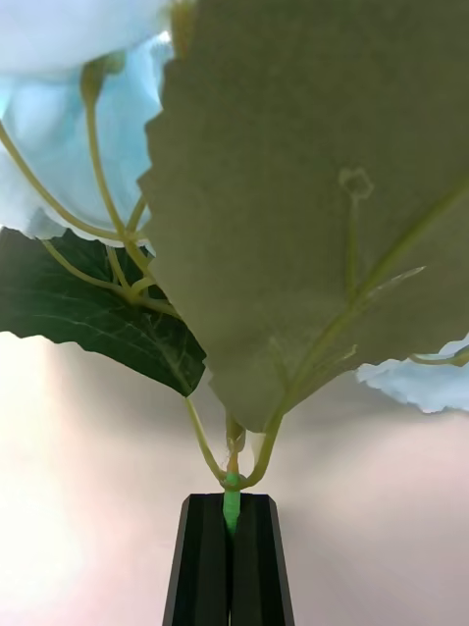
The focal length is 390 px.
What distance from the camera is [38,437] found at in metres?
0.137

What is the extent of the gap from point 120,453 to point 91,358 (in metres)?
0.036

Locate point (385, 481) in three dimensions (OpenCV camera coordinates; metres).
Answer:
(0.050, 0.056, 0.127)

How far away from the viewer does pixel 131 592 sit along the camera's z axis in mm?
125

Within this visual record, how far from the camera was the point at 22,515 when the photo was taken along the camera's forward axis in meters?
0.132

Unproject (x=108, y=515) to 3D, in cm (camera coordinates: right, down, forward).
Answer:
(-4.3, 6.9, 13.0)

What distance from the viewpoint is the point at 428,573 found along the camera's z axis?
121 millimetres

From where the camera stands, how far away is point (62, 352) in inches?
5.60

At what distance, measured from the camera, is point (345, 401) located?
13.3cm

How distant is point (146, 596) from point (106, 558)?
0.018m

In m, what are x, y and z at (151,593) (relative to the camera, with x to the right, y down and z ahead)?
(-0.027, 0.092, 0.125)

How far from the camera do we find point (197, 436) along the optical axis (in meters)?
0.132

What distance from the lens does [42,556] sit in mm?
129

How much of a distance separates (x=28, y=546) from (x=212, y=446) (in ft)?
0.233

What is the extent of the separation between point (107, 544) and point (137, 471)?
25 millimetres

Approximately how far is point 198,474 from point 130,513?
2.7 cm

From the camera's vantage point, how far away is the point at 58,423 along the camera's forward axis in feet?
0.450

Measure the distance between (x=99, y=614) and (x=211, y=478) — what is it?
5.6cm
